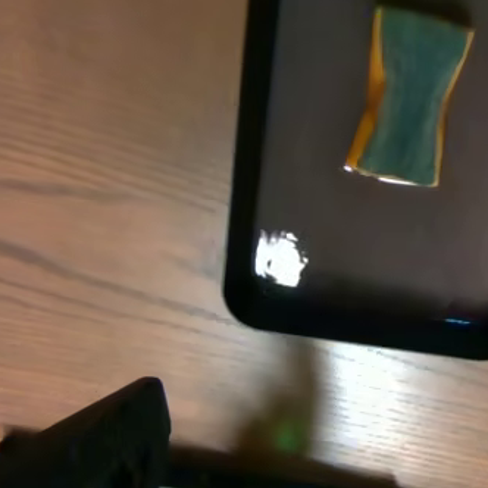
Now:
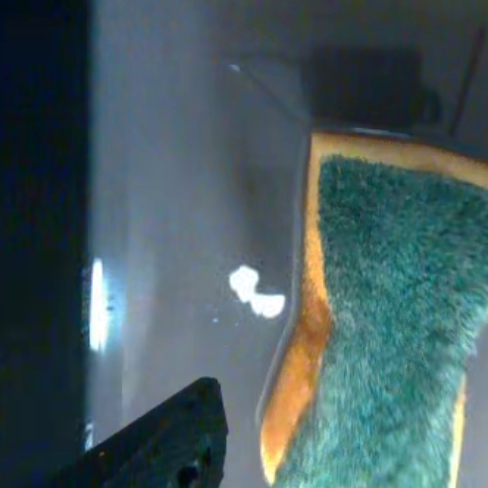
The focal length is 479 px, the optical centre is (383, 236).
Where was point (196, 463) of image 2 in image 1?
on the gripper
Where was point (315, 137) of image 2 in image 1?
[374, 9]
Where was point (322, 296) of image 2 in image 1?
[377, 75]
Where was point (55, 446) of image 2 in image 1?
[251, 162]
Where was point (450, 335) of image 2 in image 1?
[431, 91]
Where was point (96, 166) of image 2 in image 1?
[275, 29]
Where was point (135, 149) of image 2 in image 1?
[293, 21]
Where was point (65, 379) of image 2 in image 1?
[256, 130]
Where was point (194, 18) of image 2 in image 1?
out of view
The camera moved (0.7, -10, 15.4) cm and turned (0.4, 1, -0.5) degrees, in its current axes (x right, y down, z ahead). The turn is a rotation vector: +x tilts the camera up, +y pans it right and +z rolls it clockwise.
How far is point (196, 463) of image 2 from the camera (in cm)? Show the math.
Same point in image 1: it moves with the camera, so can't triangulate
Depth by eye ~ 8.3 cm
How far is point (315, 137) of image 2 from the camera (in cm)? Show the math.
Same point in image 1: (374, 9)
Lens distortion: small
With the camera's turn undone = (374, 9) rotated by (-0.4, -1, 0.5) degrees = (368, 13)
Disparity in y = 13 - 137 = -124 px
Pixels from centre = 13 - 236 = -223 px
Depth = (focal length * move down - pixels from centre * move ahead) / disparity = (479 * (-10) - (-223) * 15.4) / (-124) = (-4790 - (-3434.2)) / (-124) = -1355.8 / (-124) = 10.9 cm
